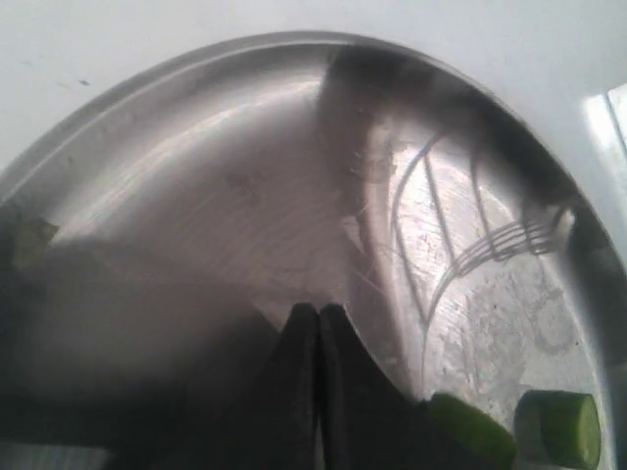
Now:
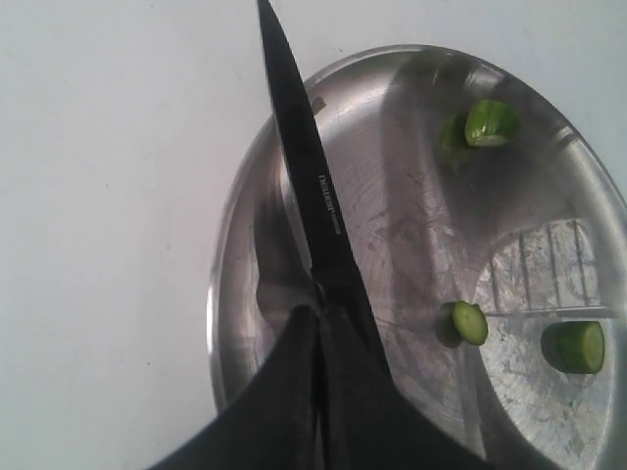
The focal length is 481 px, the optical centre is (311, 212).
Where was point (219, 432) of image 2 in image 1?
on the gripper
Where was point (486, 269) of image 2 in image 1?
[434, 389]
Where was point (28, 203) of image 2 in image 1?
out of view
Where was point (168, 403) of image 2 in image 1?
out of view
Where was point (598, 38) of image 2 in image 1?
out of view
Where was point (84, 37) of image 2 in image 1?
out of view
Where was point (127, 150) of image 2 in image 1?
out of view
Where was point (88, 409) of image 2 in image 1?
out of view
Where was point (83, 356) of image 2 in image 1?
out of view
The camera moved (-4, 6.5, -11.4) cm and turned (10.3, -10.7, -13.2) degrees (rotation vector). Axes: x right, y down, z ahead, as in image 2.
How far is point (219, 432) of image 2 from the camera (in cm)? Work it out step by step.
Match in image 1: it moves with the camera, so can't triangulate
Estimated depth ≈ 6.7 cm
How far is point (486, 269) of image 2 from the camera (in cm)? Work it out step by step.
Match in image 1: (434, 389)
Lens distortion: small
Without the rotation = (434, 389) rotated by (-10.3, 10.7, 13.2) degrees = (489, 550)
Parallax in y = 550 - 269 = 281 px
Pixels from centre = 550 - 212 = 338 px
Depth = (focal length × move down - pixels from centre × move ahead) / parallax = (481 × 6.5 - 338 × (-11.4)) / 281 = (3126.5 - (-3853.2)) / 281 = 6979.7 / 281 = 24.8 cm
